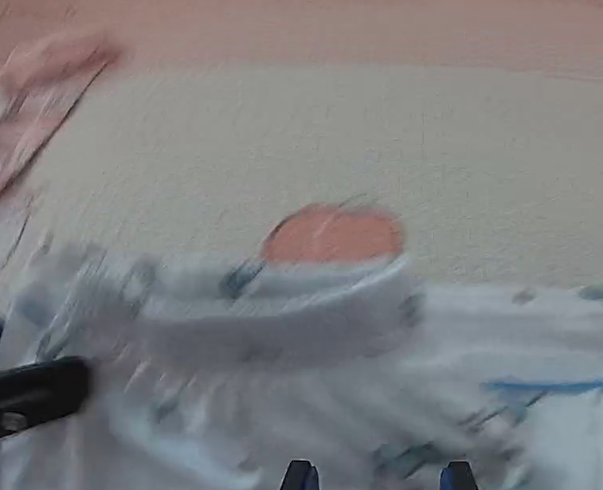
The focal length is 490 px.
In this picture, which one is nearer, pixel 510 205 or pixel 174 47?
pixel 510 205

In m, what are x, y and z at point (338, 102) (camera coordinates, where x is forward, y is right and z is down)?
(0.263, 0.018, -0.079)

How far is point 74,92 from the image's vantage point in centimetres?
30.6

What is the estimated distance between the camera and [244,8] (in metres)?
0.33

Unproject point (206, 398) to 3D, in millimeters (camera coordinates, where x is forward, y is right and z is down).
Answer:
(151, -31, 48)

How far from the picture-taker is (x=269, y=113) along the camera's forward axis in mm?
264

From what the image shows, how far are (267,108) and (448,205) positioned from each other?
0.377ft

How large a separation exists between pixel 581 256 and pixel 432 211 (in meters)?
0.07

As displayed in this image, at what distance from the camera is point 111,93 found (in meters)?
0.30

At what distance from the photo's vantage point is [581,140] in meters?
0.23

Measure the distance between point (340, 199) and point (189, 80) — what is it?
138 mm

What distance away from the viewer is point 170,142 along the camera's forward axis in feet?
0.86

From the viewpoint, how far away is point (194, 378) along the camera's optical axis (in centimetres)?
15.5

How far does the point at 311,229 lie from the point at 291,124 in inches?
2.77

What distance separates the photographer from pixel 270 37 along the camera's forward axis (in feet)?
1.00

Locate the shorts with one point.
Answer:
(577, 454)

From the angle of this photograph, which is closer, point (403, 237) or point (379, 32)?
point (403, 237)
